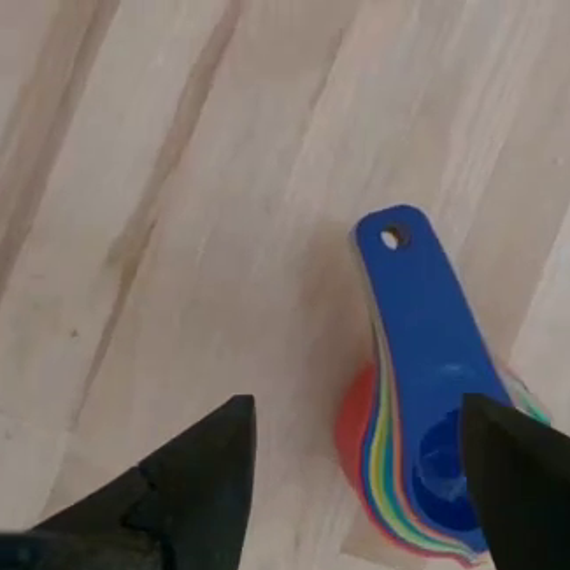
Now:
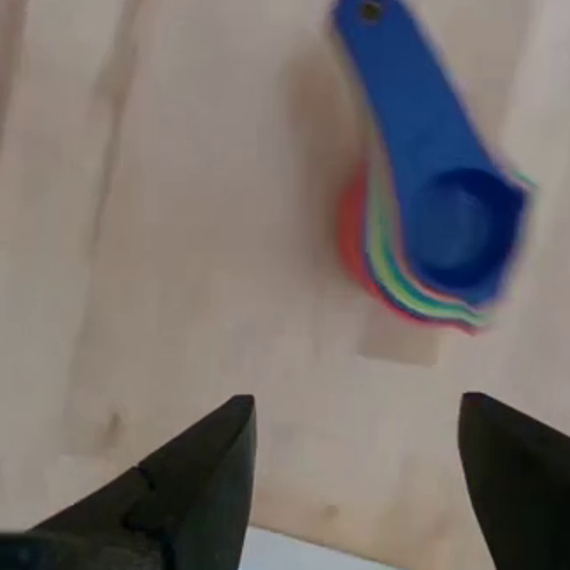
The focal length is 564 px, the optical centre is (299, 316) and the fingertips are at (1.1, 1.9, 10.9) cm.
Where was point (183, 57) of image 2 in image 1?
[202, 236]
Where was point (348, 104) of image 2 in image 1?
[363, 308]
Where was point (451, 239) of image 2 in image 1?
[451, 478]
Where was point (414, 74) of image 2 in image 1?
[433, 307]
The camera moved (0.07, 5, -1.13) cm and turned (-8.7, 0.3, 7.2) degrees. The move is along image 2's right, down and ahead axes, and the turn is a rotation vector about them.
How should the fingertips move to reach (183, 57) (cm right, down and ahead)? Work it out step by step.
Match in image 1: (202, 236)
Lens distortion: small
With the camera's turn undone = (202, 236) rotated by (8.7, -0.3, -7.2) degrees = (181, 160)
Parallax in y = 160 - 57 = 103 px
Pixels from centre = 160 - 316 = -156 px
Depth = (focal length * move down - pixels from centre * move ahead) / parallax = (564 * 5 - (-156) * (-1.13)) / 103 = (2820 - 176.28) / 103 = 2643.72 / 103 = 25.7 cm
Right of the camera = (x - centre x) * depth / focal length = (183 - 299) * 25.7 / 564 = -5.3 cm
Down from the camera = (y - centre y) * depth / focal length = (57 - 316) * 25.7 / 564 = -11.8 cm
Offset = (right, down, depth) - fingertips = (-5.3, -11.8, 25.7) - (1.1, 1.9, 10.9) = (-6.4, -13.7, 14.8) cm
Between the fingers? no
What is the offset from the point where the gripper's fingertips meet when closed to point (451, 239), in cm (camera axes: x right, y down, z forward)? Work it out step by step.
Match in image 1: (451, 478)
Lens distortion: small
With the camera's turn undone = (451, 478) rotated by (8.7, -0.3, -7.2) degrees = (457, 369)
Parallax in y = 369 - 239 = 130 px
Pixels from centre = 369 - 316 = 53 px
Depth = (focal length * move down - pixels from centre * move ahead) / parallax = (564 * 5 - 53 * (-1.13)) / 130 = (2820 - (-59.89)) / 130 = 2879.89 / 130 = 22.2 cm
Right of the camera = (x - centre x) * depth / focal length = (451 - 299) * 22.2 / 564 = 6.0 cm
Down from the camera = (y - centre y) * depth / focal length = (239 - 316) * 22.2 / 564 = -3.0 cm
Offset = (right, down, depth) - fingertips = (6.0, -3.0, 22.2) - (1.1, 1.9, 10.9) = (4.9, -4.9, 11.3) cm
Between the fingers? no
